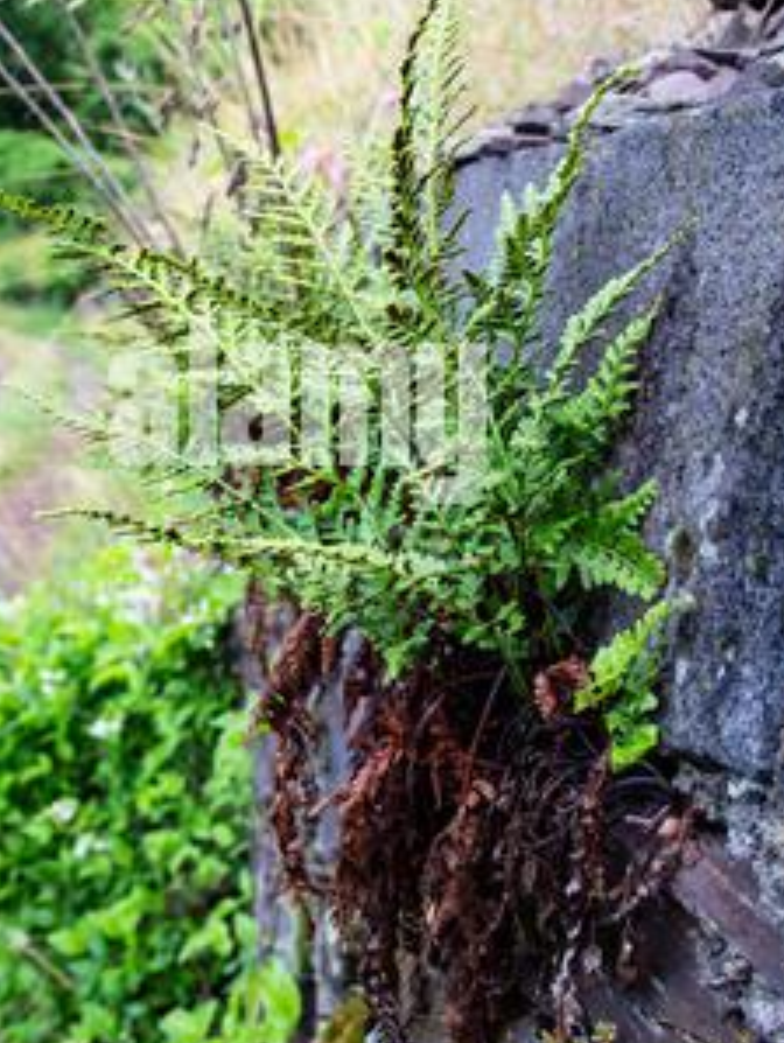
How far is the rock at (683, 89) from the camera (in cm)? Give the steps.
Endpoints: (642, 93), (734, 82)
Actual span ≈ 9.2 cm
Apparent span = √((734 - 642)² + (93 - 82)²) = 93 px
Focal length ≈ 1330 px
Distance = focal length · actual span / apparent span = 1330 · 9.2 / 93 = 131.6 cm
